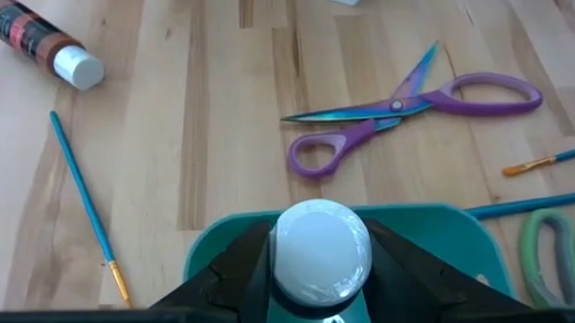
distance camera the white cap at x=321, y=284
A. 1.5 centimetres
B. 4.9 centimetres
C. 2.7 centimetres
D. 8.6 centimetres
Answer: D
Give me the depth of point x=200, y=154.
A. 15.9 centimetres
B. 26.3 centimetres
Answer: B
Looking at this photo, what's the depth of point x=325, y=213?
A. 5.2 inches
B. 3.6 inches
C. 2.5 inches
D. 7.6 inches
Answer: B
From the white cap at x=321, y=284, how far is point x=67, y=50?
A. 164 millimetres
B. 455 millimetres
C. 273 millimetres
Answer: C
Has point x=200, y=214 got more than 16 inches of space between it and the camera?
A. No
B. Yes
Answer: A
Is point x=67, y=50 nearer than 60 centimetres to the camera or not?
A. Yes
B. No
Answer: A
